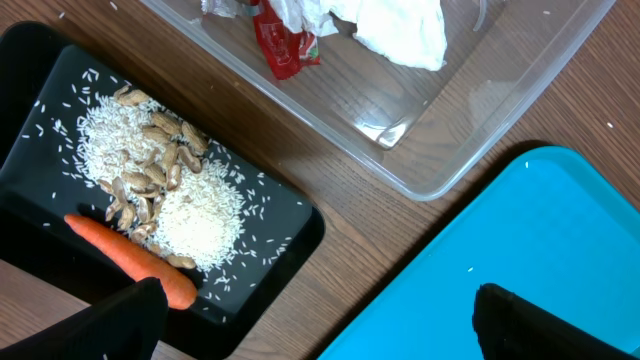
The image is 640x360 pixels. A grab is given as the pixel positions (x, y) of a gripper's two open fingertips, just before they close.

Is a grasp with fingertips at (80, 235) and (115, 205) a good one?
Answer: No

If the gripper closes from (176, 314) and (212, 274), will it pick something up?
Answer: No

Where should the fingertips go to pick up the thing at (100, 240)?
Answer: [[120, 272], [145, 235]]

